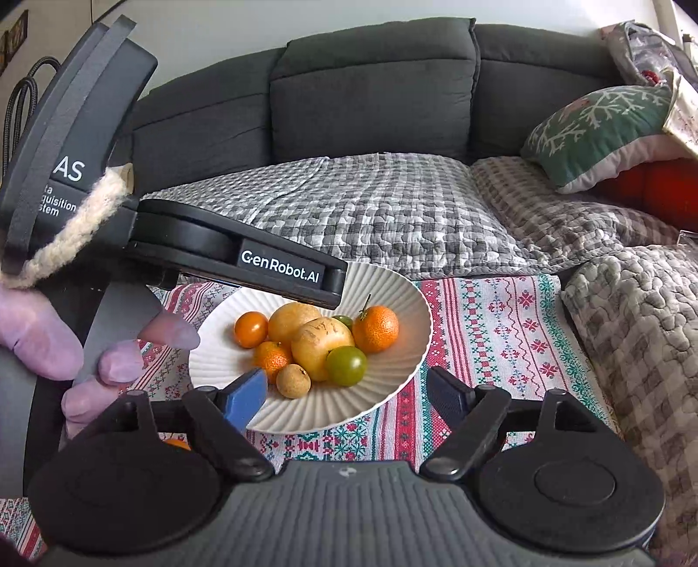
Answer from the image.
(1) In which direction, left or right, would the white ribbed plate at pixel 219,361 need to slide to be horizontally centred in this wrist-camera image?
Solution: right
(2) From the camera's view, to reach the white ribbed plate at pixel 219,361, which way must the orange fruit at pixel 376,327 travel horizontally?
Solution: left
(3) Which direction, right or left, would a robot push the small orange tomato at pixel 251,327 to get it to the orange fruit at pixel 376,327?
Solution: right
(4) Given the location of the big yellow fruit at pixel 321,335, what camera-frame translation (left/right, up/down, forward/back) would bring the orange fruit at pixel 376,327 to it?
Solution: left: 0.043 m / down: 0.006 m / back: 0.002 m
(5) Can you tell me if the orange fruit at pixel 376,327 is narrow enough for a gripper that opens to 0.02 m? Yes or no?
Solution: no
